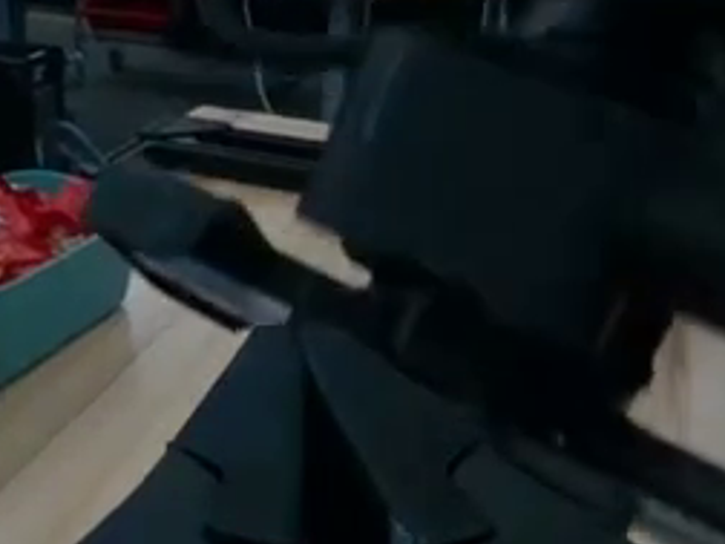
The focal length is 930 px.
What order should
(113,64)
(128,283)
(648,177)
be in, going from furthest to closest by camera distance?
(113,64), (128,283), (648,177)

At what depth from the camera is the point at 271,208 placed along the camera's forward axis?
0.685 metres

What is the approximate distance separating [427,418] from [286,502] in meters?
0.018

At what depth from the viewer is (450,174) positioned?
0.147 meters

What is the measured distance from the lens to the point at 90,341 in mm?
489

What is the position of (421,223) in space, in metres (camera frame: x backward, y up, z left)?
(-0.147, 0.008, -0.008)

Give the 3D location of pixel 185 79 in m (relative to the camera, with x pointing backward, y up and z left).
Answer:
(-3.694, 0.783, 0.721)

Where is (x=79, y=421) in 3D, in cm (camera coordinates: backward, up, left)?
(-42.2, -7.0, 13.2)

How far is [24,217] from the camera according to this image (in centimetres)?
46.9

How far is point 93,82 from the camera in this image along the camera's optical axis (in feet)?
11.696

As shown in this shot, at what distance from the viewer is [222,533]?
6.2 cm

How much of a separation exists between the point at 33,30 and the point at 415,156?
378.2 centimetres

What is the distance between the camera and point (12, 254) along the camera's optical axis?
1.451 feet

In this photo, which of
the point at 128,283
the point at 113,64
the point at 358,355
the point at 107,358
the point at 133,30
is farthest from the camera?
the point at 113,64

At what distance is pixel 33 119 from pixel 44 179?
2059 mm

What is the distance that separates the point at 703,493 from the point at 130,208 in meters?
0.121

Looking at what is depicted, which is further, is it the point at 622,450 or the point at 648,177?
the point at 622,450

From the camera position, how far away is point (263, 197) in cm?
70.1

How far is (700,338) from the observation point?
564 millimetres

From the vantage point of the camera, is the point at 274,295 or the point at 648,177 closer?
the point at 648,177

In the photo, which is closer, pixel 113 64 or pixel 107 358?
pixel 107 358

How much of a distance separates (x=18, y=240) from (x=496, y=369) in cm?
34.2

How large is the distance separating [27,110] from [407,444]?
2541mm
